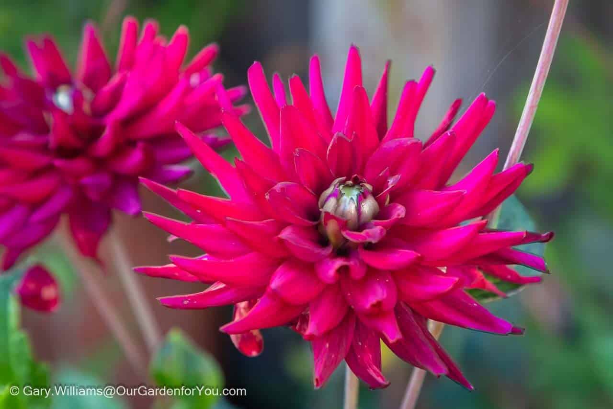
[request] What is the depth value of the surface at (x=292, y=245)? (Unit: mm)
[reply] 265 mm
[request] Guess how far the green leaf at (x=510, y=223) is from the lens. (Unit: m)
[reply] 0.320 m
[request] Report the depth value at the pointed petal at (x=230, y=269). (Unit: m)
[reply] 0.260 m
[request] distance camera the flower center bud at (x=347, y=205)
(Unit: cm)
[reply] 28.2 cm
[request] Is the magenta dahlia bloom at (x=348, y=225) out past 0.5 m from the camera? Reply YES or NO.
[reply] NO
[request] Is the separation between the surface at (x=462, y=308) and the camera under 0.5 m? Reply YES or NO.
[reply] YES
